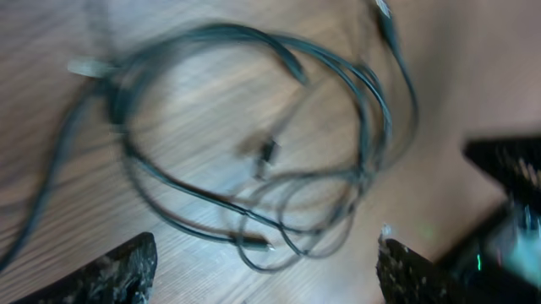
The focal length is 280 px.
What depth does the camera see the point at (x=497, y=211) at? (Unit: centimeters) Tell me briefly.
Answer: The distance from the camera to the point at (x=497, y=211) is 42.5 centimeters.
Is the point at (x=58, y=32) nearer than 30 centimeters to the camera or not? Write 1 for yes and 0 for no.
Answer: 1
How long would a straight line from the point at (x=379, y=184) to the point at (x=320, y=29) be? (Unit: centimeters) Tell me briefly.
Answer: The distance of the point at (x=379, y=184) from the point at (x=320, y=29) is about 17.3 centimeters.
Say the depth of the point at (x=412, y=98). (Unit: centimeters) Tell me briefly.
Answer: The estimated depth of the point at (x=412, y=98) from the camera is 27.9 centimeters.
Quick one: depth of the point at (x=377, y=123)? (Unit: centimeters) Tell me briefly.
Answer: From where the picture was taken, the point at (x=377, y=123) is about 26.9 centimeters away.
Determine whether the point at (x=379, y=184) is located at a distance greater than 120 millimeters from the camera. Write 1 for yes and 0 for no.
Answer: 1
